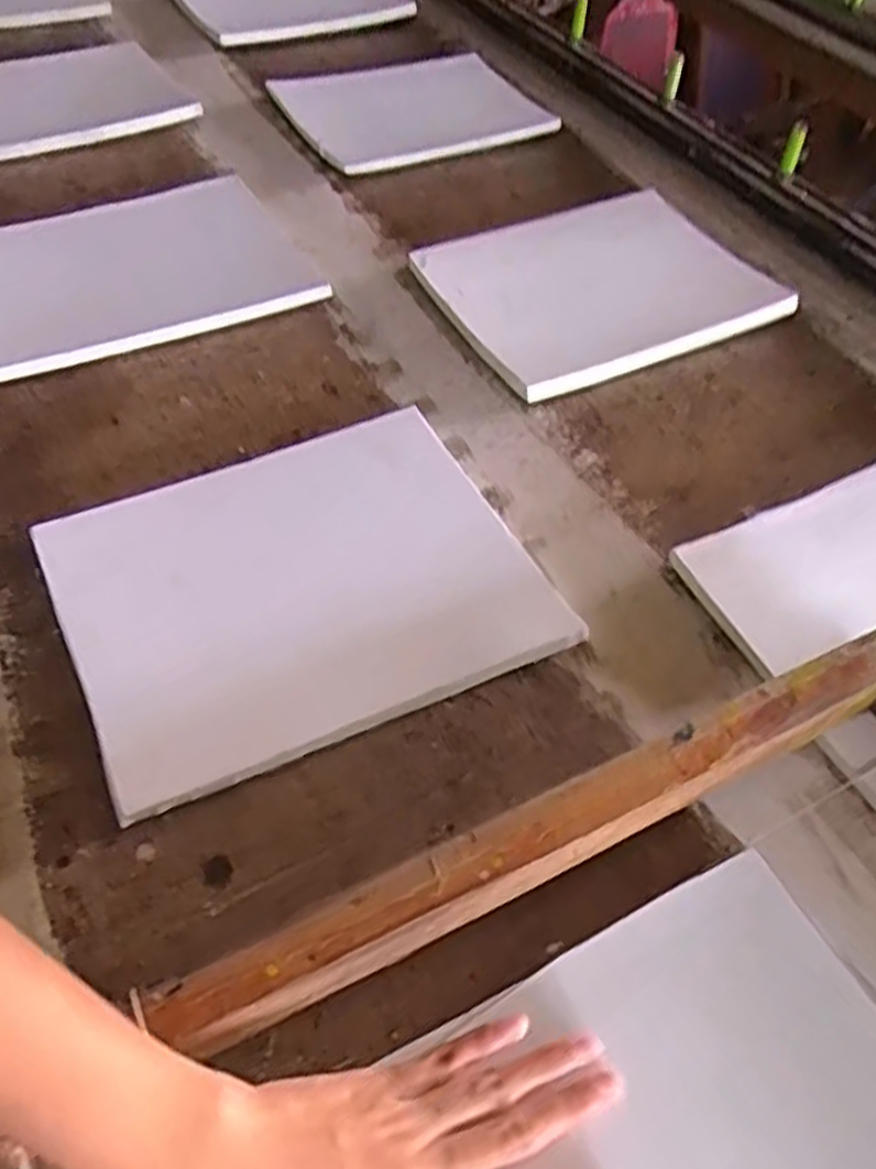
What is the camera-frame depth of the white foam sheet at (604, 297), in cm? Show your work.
Edges: (410, 254), (798, 305)
Real size across the view ≈ 34.1 cm
Size in the image = √((798 - 410)² + (305 - 254)²) = 391 px
Focal length ≈ 860 px
Depth = focal length · real size / size in the image = 860 · 34.1 / 391 = 75.0 cm
